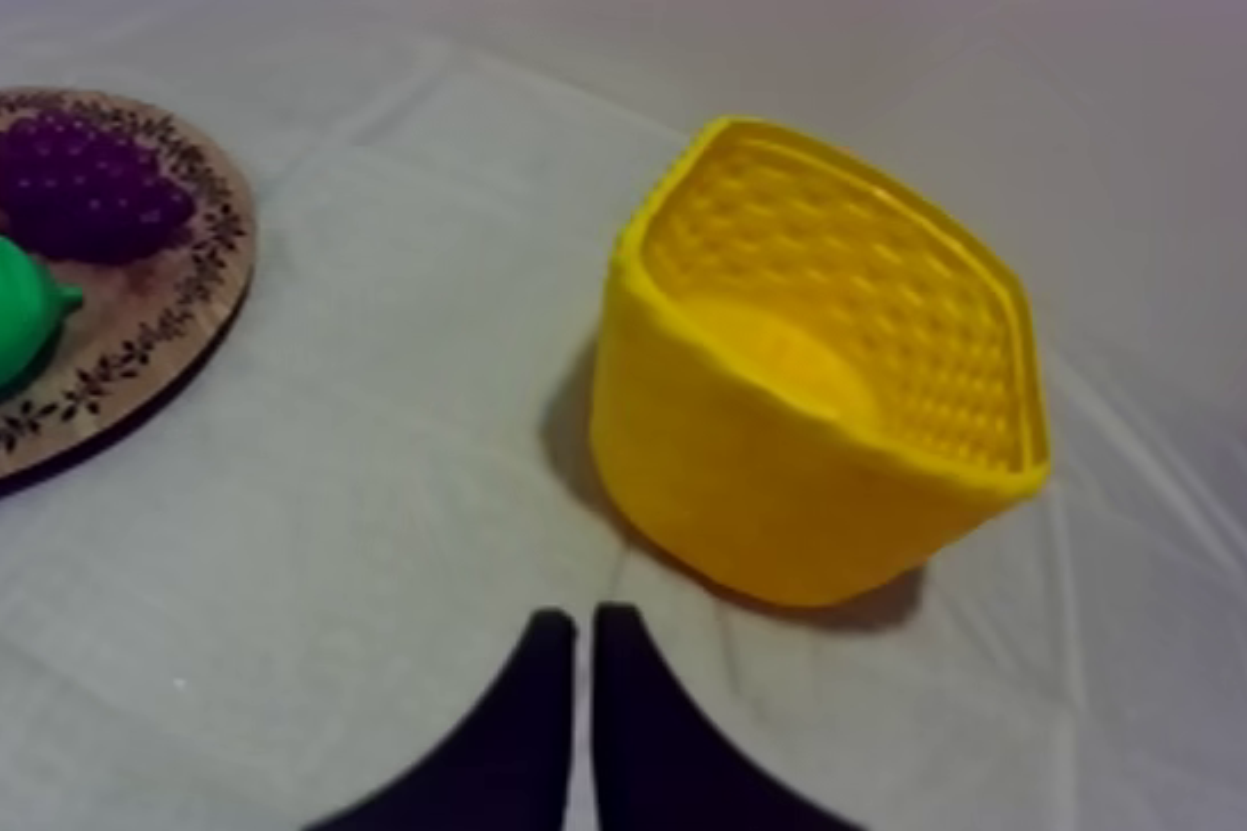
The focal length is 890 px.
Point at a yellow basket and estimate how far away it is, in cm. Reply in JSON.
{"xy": [821, 430], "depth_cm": 26.6}
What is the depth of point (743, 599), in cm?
34.8
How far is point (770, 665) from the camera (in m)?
0.330
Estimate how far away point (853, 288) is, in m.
0.462
